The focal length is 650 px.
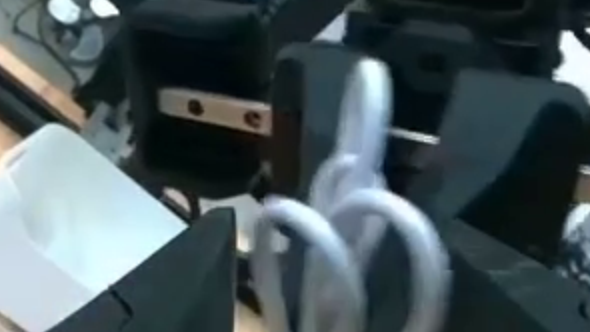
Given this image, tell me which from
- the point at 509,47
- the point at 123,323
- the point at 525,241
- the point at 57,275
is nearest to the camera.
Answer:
the point at 123,323

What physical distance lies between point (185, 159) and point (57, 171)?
36.3cm

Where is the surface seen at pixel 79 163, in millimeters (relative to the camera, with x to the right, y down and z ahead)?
(-184, -3, 547)

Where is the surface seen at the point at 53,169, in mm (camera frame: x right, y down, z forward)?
(-201, 2, 532)

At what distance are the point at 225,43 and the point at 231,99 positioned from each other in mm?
18

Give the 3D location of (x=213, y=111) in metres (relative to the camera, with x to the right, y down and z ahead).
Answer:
(-0.026, -0.018, 0.203)

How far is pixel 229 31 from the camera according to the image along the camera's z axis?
205 mm

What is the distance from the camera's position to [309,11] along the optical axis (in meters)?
0.54

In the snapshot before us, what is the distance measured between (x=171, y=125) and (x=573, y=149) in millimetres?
121

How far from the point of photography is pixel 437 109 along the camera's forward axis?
19.0 centimetres

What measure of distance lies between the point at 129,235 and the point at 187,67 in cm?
39.2

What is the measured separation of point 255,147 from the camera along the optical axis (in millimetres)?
206

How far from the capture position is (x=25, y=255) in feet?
1.39

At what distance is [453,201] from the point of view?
0.476ft

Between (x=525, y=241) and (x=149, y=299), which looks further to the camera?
(x=525, y=241)

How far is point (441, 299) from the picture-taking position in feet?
0.31

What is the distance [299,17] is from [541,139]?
0.41 metres

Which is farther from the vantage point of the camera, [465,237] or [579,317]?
[465,237]

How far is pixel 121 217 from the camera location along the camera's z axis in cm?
57.0

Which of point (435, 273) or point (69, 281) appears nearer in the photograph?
point (435, 273)

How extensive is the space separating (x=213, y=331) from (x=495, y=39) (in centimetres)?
14.5

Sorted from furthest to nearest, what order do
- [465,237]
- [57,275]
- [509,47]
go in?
[57,275]
[509,47]
[465,237]

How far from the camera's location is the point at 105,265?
22.02 inches
